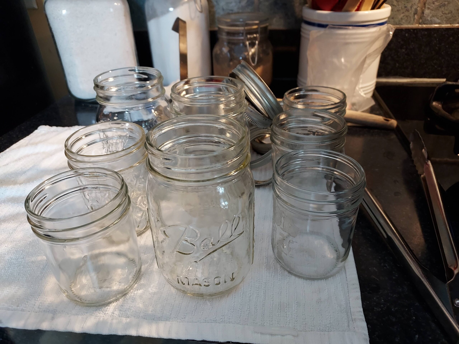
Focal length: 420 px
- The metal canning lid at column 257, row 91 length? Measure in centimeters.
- 6.7 centimeters.
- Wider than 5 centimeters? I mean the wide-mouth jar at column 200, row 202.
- Yes.
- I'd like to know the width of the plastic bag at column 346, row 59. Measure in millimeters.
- 130 millimeters.
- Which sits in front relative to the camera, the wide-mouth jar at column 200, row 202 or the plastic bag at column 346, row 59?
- The wide-mouth jar.
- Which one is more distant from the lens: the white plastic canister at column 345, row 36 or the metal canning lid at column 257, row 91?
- The white plastic canister.
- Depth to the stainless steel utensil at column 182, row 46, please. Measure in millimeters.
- 568 millimeters.
